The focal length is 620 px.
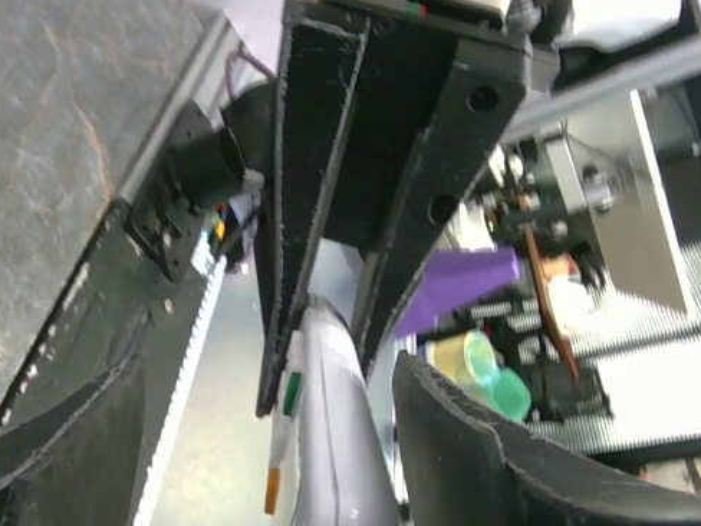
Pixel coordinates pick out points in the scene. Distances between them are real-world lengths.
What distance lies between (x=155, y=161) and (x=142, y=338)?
6.53 inches

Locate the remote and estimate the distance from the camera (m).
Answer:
(335, 502), 0.096 m

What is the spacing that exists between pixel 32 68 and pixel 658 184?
2.651 feet

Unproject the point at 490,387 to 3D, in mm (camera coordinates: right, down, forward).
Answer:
(536, 486, 2472)

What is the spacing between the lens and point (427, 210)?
18.4cm

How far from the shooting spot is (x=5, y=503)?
0.065 meters

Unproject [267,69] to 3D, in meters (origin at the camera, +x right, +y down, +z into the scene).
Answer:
(-0.108, -0.247, 0.794)

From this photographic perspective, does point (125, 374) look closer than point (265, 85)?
Yes

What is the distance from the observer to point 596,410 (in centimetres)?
345.5

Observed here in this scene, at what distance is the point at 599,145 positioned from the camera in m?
0.949

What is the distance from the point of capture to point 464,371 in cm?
233.5

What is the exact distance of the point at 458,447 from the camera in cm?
9.5

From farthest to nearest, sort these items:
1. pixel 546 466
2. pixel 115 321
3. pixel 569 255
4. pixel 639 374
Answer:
pixel 639 374, pixel 569 255, pixel 115 321, pixel 546 466

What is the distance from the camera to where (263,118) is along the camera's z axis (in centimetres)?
46.9

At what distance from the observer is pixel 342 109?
174 millimetres

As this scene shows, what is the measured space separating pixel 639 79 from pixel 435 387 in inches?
31.82

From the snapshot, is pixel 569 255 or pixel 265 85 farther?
pixel 569 255

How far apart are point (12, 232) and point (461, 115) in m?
0.312
